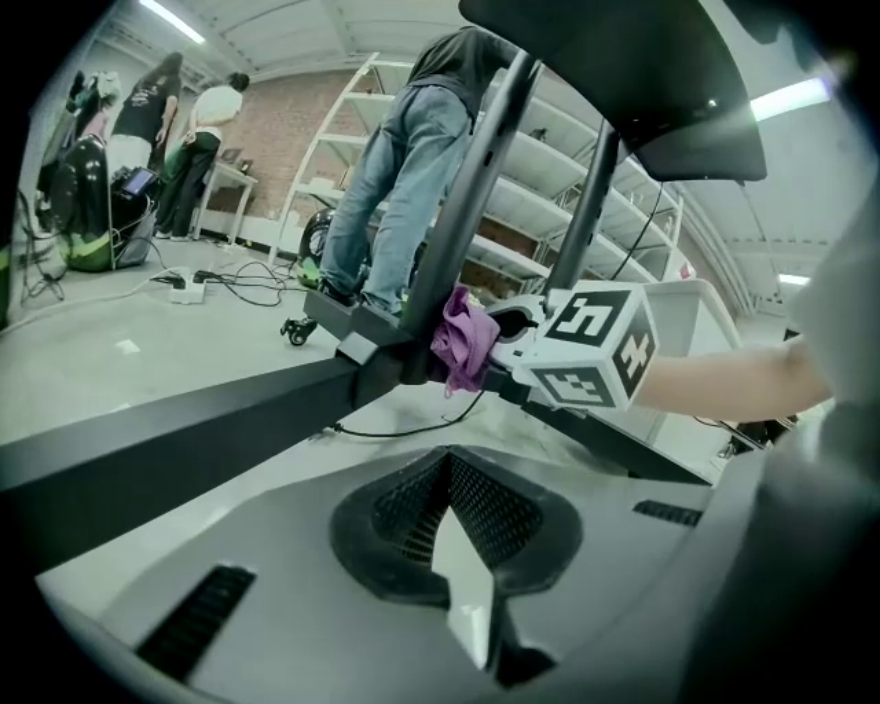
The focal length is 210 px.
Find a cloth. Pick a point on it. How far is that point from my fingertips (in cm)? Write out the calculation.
Where the fingertips would meet: at (456, 441), depth ~ 11.0 cm
Cloth: at (468, 337), depth ~ 20.4 cm
Forward = object depth - fingertip depth = 20.4 - 11.0 = 9.4 cm
Right of the fingertips ~ 1.8 cm
Down from the fingertips ~ -6.1 cm
Total distance = sqrt(forward**2 + right**2 + down**2) = sqrt(9.4**2 + 1.8**2 + (-6.1)**2) = 11.3 cm
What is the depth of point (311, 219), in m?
0.818
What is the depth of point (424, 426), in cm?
31.6
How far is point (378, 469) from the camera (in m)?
0.078
